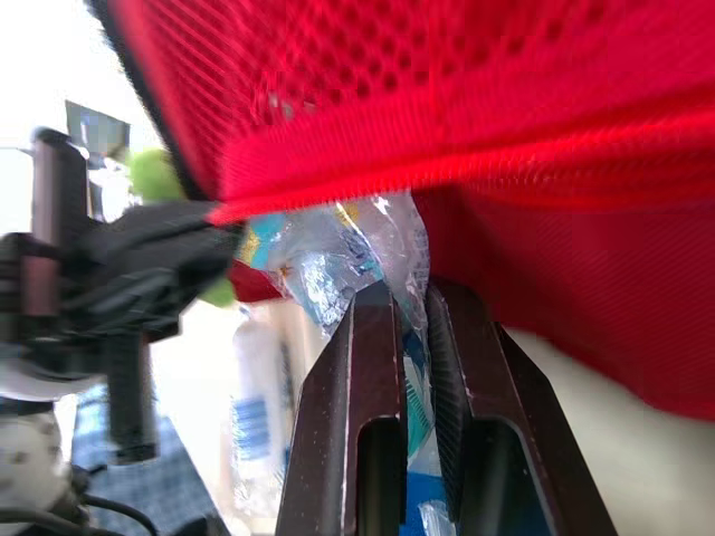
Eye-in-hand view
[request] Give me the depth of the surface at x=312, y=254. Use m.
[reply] About 0.108 m.
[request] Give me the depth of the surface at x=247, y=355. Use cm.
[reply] 21.1 cm from the camera.
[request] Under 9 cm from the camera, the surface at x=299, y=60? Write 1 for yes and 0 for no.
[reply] 1
